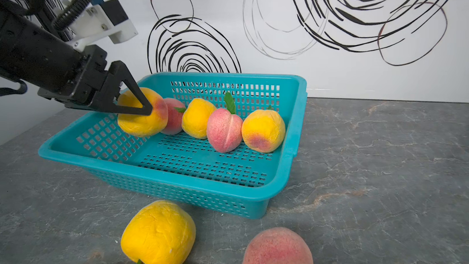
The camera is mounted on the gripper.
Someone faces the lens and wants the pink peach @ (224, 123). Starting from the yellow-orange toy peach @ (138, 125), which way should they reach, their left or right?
Left
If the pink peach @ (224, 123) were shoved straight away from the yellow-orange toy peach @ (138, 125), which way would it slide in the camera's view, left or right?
Right
